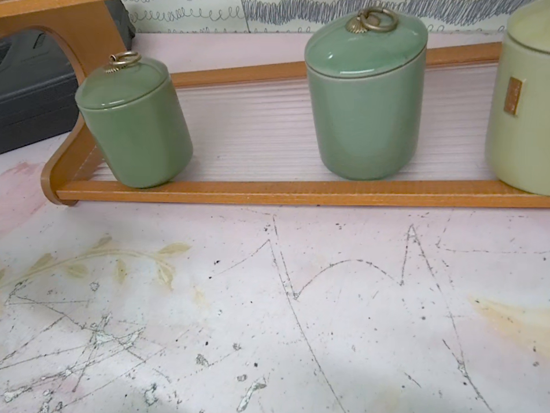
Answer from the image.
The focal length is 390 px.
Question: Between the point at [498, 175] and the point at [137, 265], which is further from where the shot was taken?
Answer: point at [137, 265]

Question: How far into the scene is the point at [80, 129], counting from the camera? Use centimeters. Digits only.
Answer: 39.9

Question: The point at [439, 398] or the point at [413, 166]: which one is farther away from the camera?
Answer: point at [413, 166]

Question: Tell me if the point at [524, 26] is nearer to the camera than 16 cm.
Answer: No.

